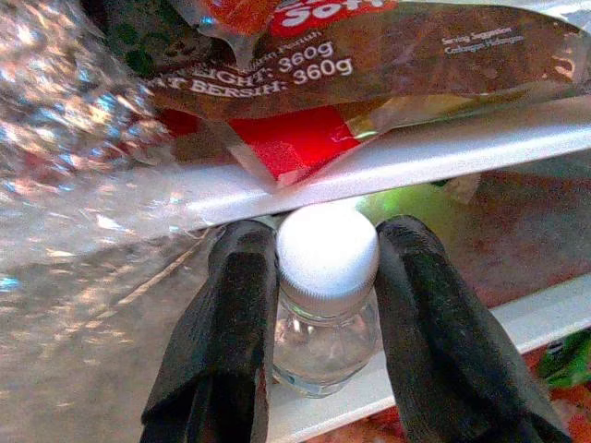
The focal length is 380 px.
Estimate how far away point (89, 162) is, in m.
0.092
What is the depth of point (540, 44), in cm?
11.1
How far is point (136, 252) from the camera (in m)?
0.096
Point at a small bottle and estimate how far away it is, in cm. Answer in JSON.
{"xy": [323, 357], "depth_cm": 12.6}
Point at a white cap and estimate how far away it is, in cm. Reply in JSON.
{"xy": [327, 242], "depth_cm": 9.7}
